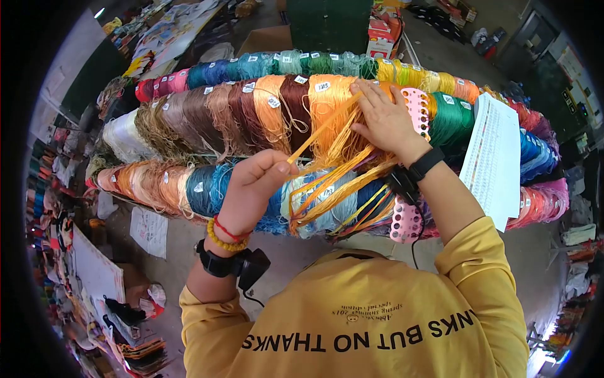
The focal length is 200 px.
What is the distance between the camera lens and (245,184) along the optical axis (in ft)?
0.632

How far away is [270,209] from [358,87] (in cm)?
28.2

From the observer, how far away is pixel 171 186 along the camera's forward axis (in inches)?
13.17

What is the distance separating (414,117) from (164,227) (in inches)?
75.12

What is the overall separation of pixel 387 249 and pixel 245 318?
1318 mm

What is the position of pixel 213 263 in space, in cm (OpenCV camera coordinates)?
(-13.7, 9.2, 21.7)

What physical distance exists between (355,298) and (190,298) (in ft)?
0.799

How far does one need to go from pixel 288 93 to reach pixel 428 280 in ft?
1.222

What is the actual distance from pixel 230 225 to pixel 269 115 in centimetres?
24.4

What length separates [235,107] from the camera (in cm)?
34.2

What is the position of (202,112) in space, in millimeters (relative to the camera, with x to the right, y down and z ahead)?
(-249, -176, 338)

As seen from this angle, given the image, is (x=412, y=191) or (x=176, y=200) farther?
(x=176, y=200)

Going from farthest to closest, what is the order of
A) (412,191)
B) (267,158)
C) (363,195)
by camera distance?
(363,195) → (412,191) → (267,158)

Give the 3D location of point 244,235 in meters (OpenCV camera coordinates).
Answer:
(-0.096, 0.055, 0.237)

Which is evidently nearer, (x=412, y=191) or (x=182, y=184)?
(x=412, y=191)

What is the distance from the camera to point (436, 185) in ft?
0.783

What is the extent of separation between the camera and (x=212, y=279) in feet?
0.754

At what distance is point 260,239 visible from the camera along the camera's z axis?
1.386 meters

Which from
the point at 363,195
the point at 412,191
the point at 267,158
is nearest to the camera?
the point at 267,158

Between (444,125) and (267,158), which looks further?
(444,125)

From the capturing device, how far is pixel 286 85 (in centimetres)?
31.9

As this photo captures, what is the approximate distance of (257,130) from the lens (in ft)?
1.298

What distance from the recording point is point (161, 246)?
4.214ft
